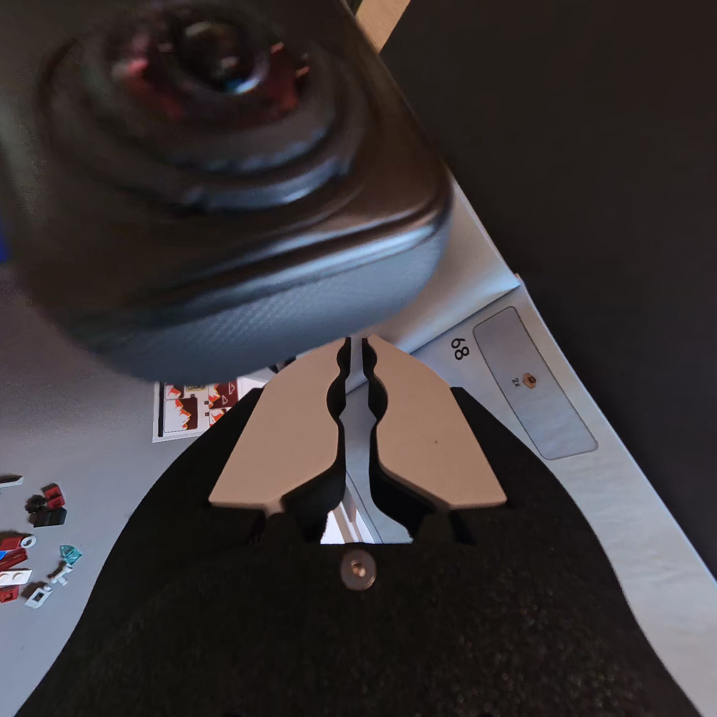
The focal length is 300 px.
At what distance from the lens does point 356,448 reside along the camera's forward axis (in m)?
0.16

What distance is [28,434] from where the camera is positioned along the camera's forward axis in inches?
9.76

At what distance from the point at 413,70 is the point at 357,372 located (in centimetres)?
12.3

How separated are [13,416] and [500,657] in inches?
14.52

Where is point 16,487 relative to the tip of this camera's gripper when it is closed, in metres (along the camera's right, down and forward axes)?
(-0.265, 0.108, 0.089)

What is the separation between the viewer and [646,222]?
8.3 cm

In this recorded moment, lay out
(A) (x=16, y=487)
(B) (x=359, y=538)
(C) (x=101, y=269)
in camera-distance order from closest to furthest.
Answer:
(C) (x=101, y=269), (B) (x=359, y=538), (A) (x=16, y=487)

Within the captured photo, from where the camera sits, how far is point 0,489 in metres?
0.23

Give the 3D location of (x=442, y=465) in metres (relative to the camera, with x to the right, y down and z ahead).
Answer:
(0.020, 0.025, 0.071)

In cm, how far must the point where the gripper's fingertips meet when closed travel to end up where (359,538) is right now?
11.0

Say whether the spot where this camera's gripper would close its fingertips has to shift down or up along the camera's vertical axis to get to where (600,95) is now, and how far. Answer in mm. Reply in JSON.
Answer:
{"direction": "up", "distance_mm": 64}

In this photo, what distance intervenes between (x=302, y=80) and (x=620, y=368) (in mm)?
111

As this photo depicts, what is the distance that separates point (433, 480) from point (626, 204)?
0.305ft

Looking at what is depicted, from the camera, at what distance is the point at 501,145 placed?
0.10 meters

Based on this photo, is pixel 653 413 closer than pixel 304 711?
No

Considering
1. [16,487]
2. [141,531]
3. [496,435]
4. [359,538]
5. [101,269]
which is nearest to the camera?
[101,269]

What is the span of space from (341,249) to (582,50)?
106 mm

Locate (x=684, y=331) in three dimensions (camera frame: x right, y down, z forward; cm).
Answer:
(9.1, -0.7, 8.4)

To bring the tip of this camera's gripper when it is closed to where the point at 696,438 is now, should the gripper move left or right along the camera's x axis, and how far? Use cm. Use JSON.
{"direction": "right", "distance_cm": 10.0}

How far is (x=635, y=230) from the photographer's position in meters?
0.08

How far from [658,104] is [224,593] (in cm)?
14.4

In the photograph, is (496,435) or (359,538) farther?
(359,538)

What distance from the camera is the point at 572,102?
8.7 centimetres

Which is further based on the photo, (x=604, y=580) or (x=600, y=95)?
(x=600, y=95)

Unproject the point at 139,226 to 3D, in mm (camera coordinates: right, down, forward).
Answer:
(-25, -15, 35)

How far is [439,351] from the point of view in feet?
0.39

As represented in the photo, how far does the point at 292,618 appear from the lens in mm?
44
